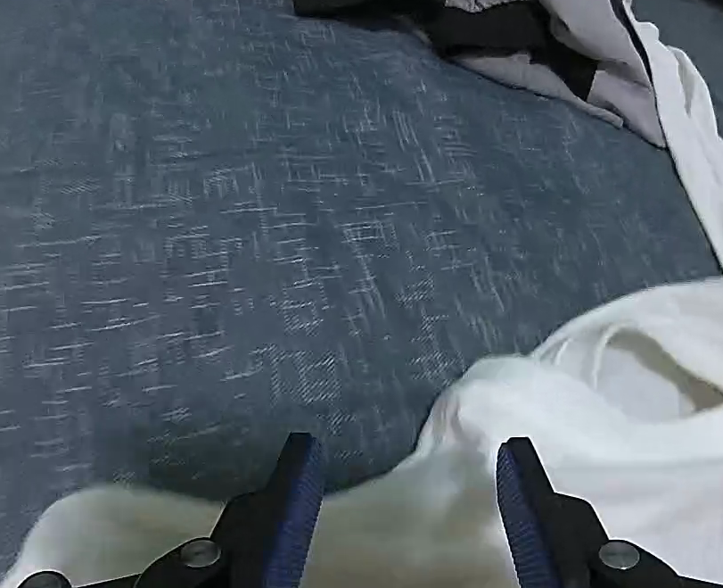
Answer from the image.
Q1. Report the depth value at the spot at (16, 260). Tell me briefly.
A1. Depth: 171 mm.

Q2. Need depth of the spot at (346, 511) from the camera. Tell me briefly.
A2. Estimated at 153 mm.

Q3. Estimate depth: the spot at (599, 294). Tell me briefly.
A3. Somewhere near 253 mm.

Q4. ok so the spot at (415, 531) and the spot at (592, 567), which one is further away from the camera in this shot
Tell me briefly.
A4. The spot at (415, 531).

